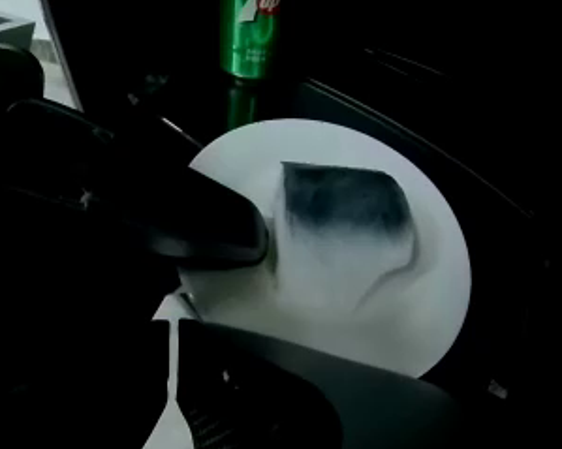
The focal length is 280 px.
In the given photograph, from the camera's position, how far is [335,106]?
23.3 centimetres

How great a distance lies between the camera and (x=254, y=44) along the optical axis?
18.5 cm

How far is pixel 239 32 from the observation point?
17.9 centimetres

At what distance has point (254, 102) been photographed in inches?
9.14

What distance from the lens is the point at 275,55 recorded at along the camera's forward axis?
197 millimetres

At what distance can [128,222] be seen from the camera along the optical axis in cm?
7.2

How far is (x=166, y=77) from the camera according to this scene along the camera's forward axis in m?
0.200

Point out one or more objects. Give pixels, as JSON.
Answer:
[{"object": "food", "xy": [348, 200]}]

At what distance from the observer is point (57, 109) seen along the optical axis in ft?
0.203
